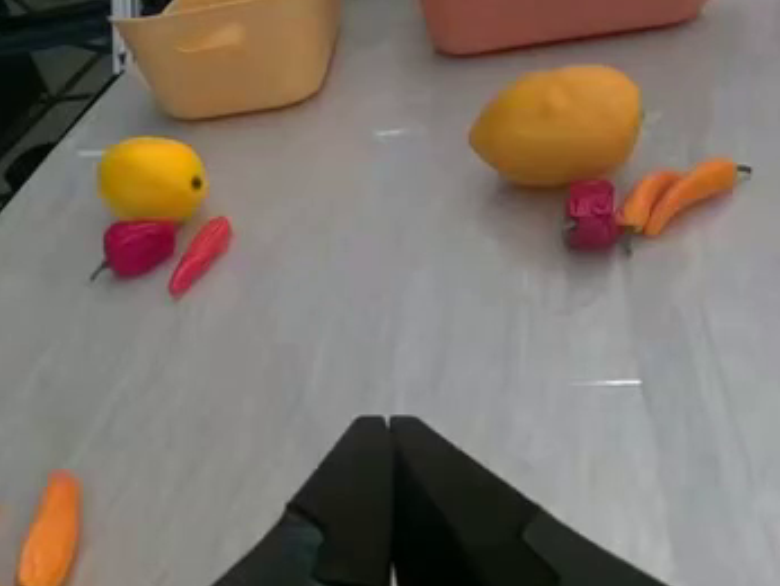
Q: Which half of the photo would you search to find the yellow fruit at (x=555, y=127), right or left?
A: right
Q: If the yellow fruit at (x=555, y=127) should be pushed toward the small red pepper at (x=210, y=244), do the fingers go on its right or left side in the camera image?
A: right
